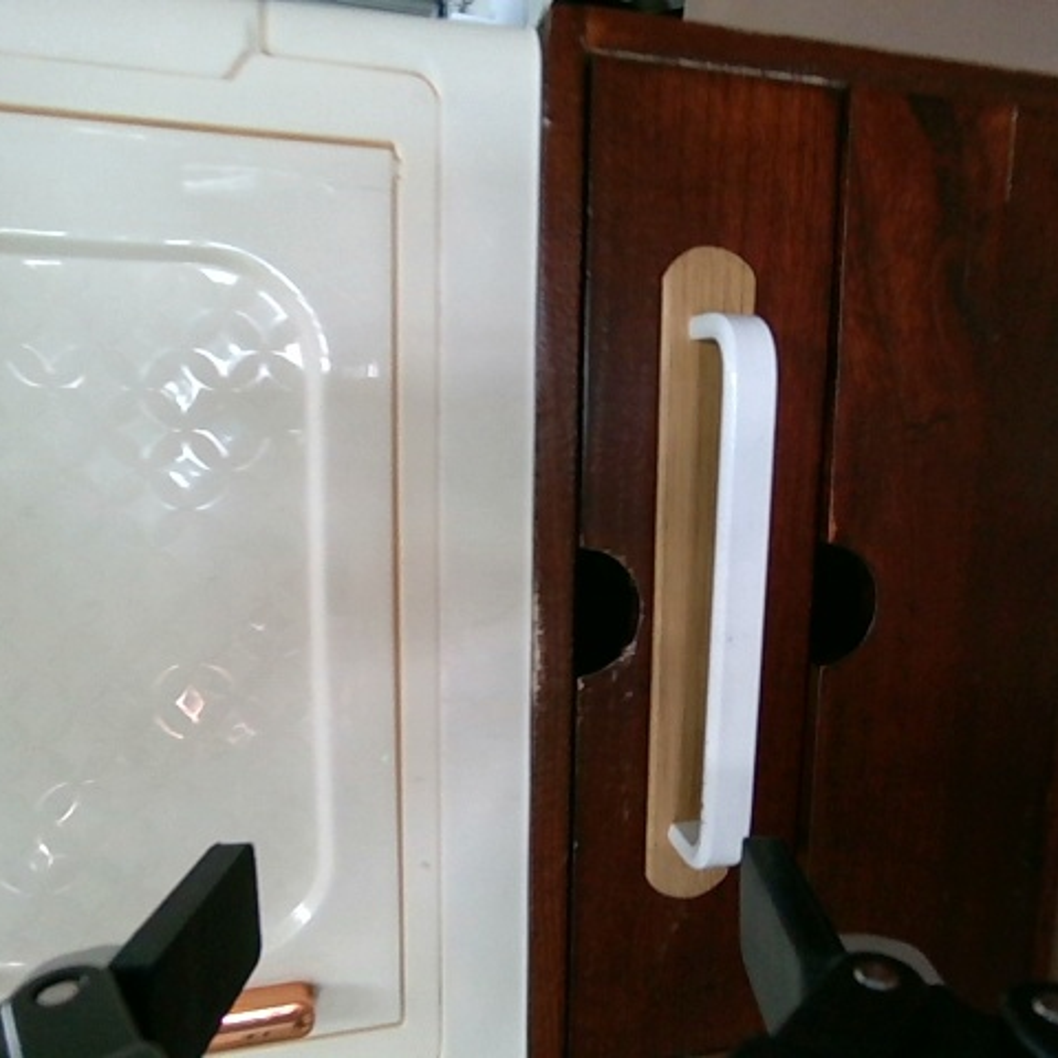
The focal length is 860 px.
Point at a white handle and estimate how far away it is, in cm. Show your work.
Position in the image: (708, 843)
Endpoints: (711, 867), (735, 317)
Span in the image = sqrt((735 - 711)^2 + (867 - 317)^2) = 551 px
True span ≈ 15.9 cm
Depth = focal length * true span / span in the image = 860 * 15.9 / 551 = 24.8 cm
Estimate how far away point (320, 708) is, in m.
0.253
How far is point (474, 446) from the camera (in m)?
0.249
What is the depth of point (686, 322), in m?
0.252
